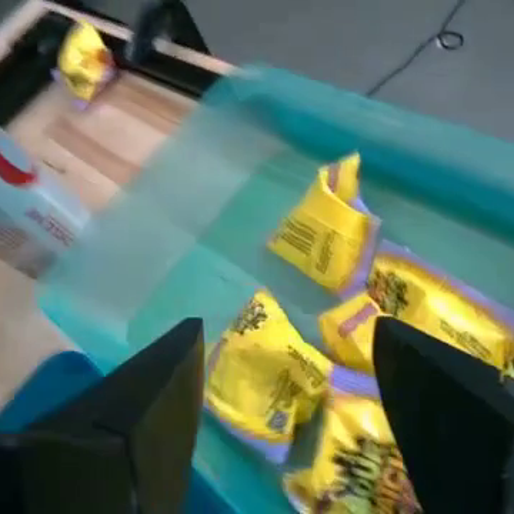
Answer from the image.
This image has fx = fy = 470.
Input: left or right: which way must the teal bin at pixel column 501, row 212 shift to be centred horizontally in the frame?
Output: Left.
Input: Is the teal bin at pixel column 501, row 212 to the right of the bright yellow candy packet at pixel column 266, row 383 or to the left of it, in the image?
Output: Right.
Input: Is the bright yellow candy packet at pixel column 266, row 383 thinner than 1 inch across? Return a boolean.
Output: False
Input: In image coordinates, must the bright yellow candy packet at pixel column 266, row 383 move up or down to reach the teal bin at pixel column 501, row 212?
Output: Up.
